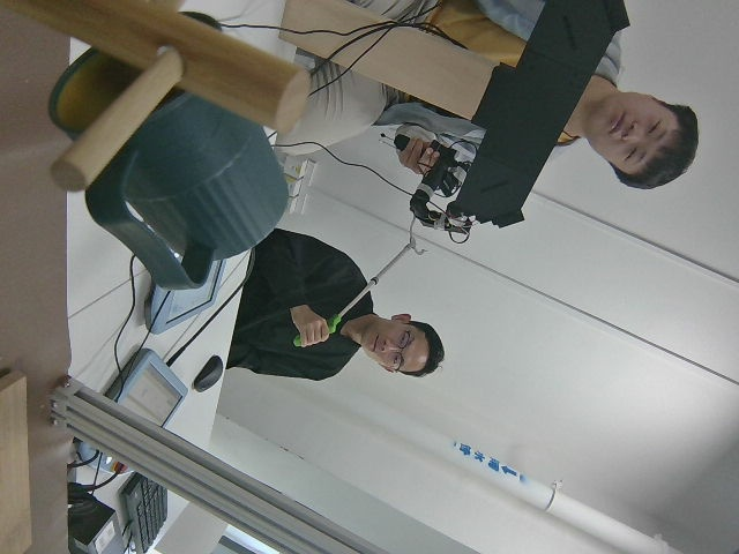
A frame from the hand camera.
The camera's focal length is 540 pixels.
For this image, determine the depth of point (595, 211). Write numbers in words.
=> Two hundred twenty-seven centimetres.
I'd like the distance from the camera to point (358, 219). Write numbers in words.
=> Two hundred sixty-five centimetres.
More than 200 centimetres between the camera and point (147, 391)? (Y/N)
=> N.
Measure how far point (475, 411) and point (468, 487) are from each other. Write numbers in words.
=> Forty-one centimetres.
What distance separates point (318, 266) from the camera? Write numbers in words.
=> One hundred seventy-one centimetres.
What depth would a depth sensor at the camera report for point (576, 274)? Write numbers in words.
=> Two hundred forty-one centimetres.
Calculate the distance from point (147, 391) to point (595, 211). Write numbers in words.
=> One hundred ninety centimetres.
How far is point (468, 487) from where the picture was taken? Write numbers in words.
=> Two hundred sixty-seven centimetres.
